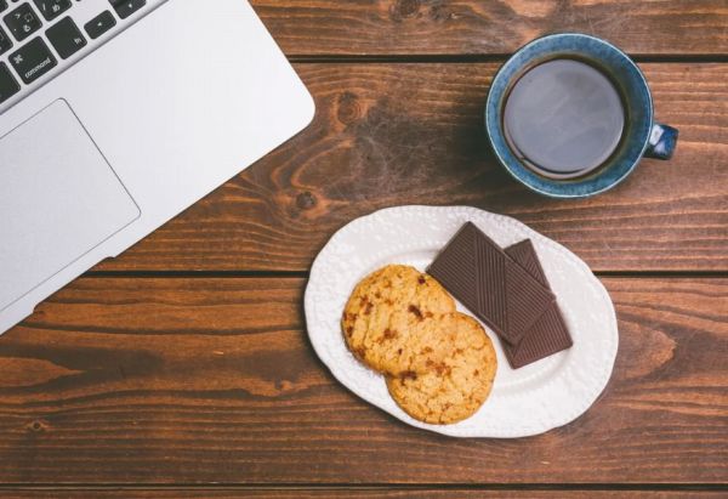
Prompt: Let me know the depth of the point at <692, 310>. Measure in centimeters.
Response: ~63.1 cm.

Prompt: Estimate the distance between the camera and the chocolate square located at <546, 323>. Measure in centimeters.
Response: ~61.7 cm.

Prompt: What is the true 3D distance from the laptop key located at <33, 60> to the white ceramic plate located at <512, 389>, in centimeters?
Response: ~31.6 cm.

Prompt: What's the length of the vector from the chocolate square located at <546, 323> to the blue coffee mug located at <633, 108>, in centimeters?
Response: ~12.7 cm.

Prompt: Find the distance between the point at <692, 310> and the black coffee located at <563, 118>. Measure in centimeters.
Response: ~13.5 cm.

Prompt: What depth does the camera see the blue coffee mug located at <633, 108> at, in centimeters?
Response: ~59.4 cm.

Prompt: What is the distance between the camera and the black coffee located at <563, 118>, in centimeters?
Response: ~60.6 cm.

